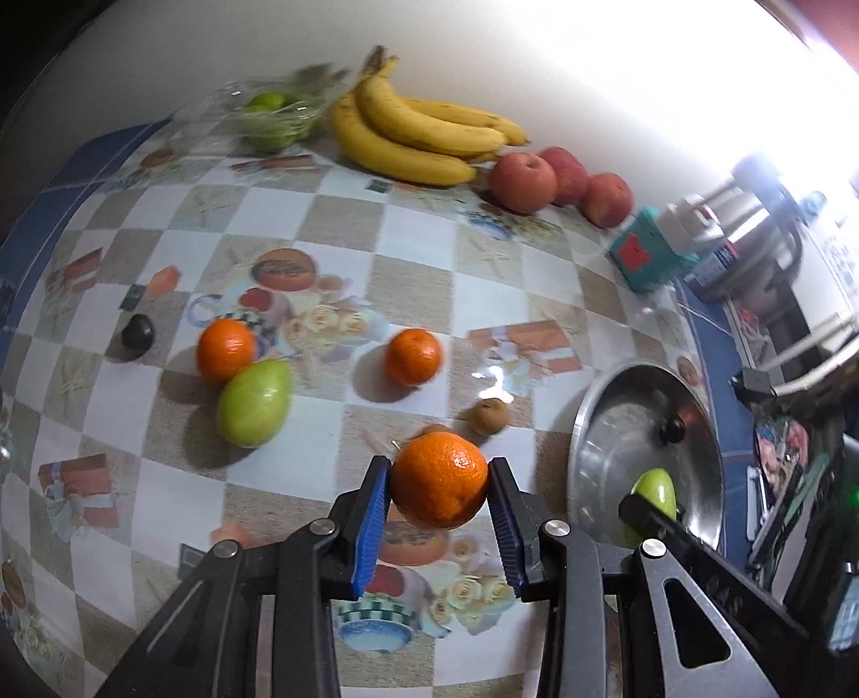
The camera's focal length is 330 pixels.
### Which way should the bowl at (602,397) slide to get closer to the centre of the photo, left or right?
left

### Starting from the centre of the picture, which direction leads away from the bowl at (602,397), left or right?
left

